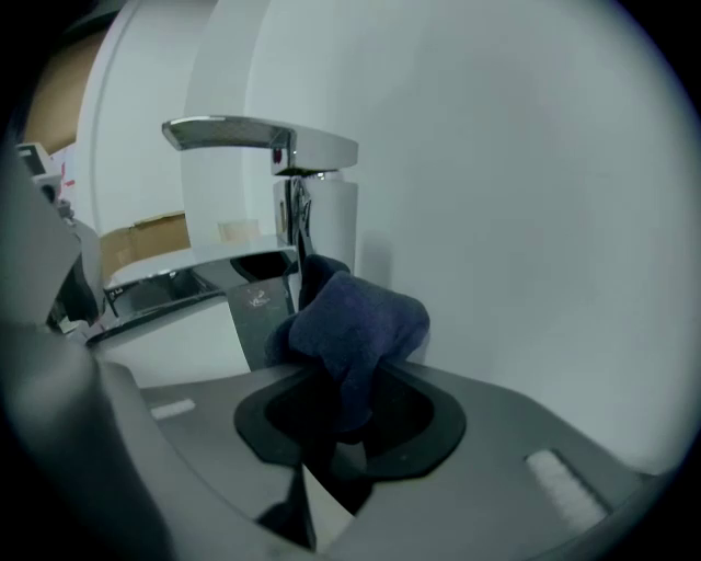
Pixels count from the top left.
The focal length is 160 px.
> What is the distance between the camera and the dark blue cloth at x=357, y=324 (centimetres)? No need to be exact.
Approx. 9cm
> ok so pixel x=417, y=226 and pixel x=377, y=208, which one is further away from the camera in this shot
Pixel x=377, y=208
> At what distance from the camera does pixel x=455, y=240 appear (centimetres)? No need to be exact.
Approx. 10cm
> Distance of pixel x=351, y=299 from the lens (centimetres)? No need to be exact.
Approx. 9cm
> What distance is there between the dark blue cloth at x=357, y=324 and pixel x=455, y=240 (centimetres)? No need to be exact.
Approx. 9cm
